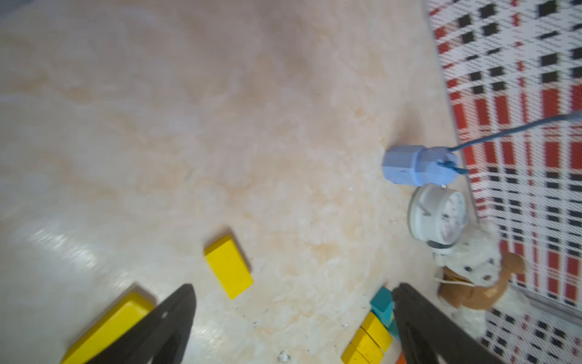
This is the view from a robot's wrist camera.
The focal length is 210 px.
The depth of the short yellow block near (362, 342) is 357 millimetres.
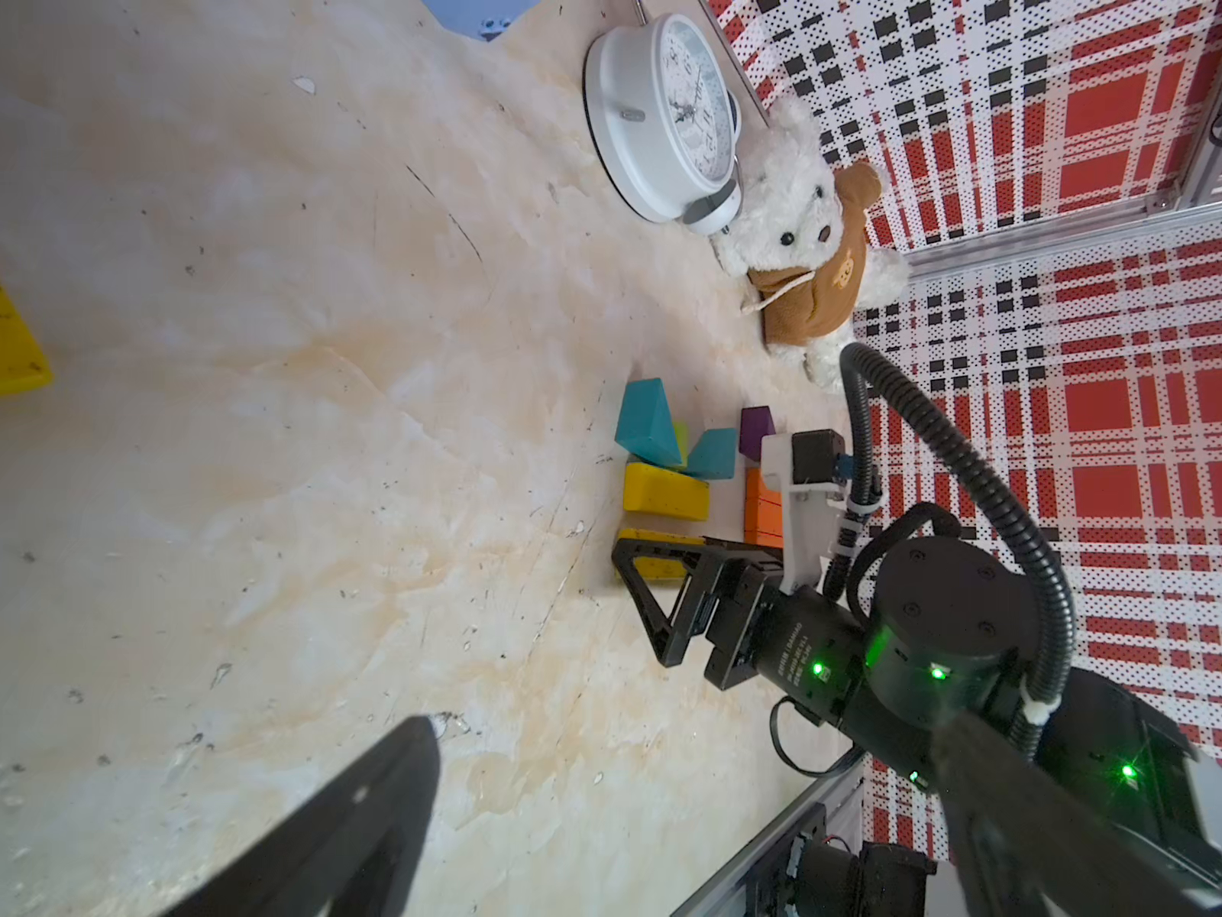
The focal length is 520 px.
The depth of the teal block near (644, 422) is 333 millimetres.
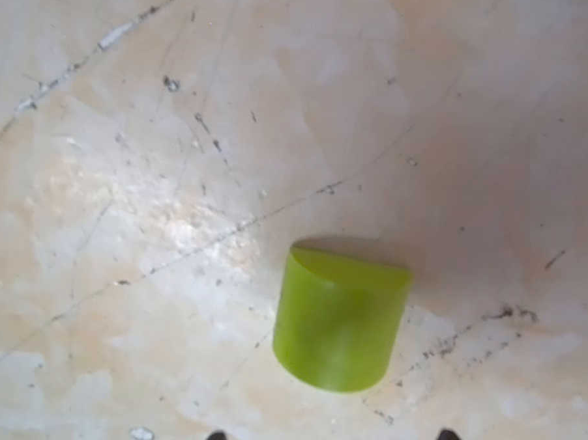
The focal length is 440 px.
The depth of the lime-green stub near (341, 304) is 112 millimetres.
